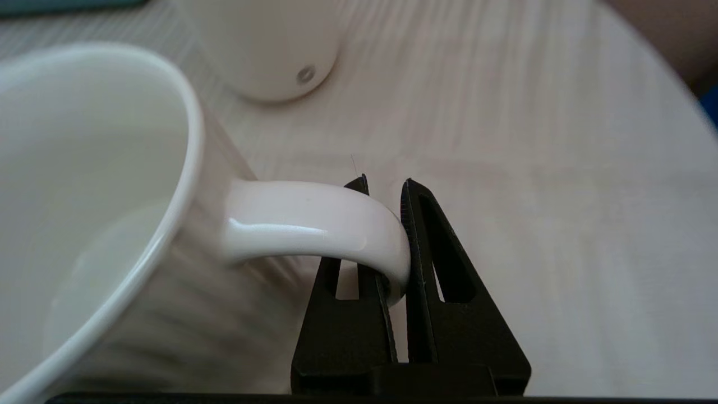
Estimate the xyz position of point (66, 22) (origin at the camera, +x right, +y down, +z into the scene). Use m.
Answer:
(-0.201, -0.123, 0.243)

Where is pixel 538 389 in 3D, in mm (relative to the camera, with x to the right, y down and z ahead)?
(63, 66, 127)

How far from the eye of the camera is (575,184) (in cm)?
15.9

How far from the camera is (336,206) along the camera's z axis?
0.262 feet

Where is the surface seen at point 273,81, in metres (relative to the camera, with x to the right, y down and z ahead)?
(-0.043, -0.060, 0.178)

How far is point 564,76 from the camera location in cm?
18.7

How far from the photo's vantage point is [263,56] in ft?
0.544

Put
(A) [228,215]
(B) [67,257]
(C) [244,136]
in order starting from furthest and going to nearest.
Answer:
(C) [244,136], (B) [67,257], (A) [228,215]

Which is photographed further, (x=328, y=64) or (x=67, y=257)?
(x=328, y=64)

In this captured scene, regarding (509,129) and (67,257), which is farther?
(509,129)

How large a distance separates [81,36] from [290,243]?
0.263 metres

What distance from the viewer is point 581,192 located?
157 millimetres

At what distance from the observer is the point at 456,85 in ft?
0.631

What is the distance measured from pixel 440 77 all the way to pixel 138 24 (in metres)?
0.198

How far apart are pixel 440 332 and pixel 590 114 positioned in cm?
15.7

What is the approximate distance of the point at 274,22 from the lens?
156 mm

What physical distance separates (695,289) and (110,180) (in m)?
0.216

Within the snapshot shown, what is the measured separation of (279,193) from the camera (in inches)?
3.13

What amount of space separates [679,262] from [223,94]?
9.05 inches

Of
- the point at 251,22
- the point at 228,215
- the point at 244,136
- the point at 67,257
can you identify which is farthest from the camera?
the point at 244,136

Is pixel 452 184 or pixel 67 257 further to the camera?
pixel 452 184

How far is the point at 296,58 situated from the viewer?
0.582 feet

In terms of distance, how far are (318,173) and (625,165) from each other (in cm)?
14.1
